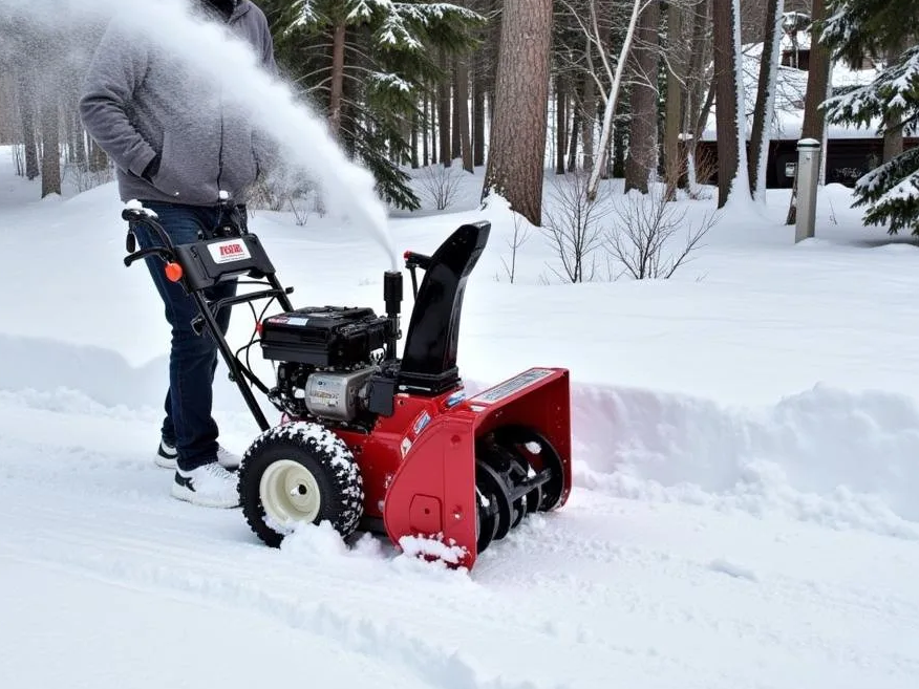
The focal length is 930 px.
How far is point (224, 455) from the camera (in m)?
4.047
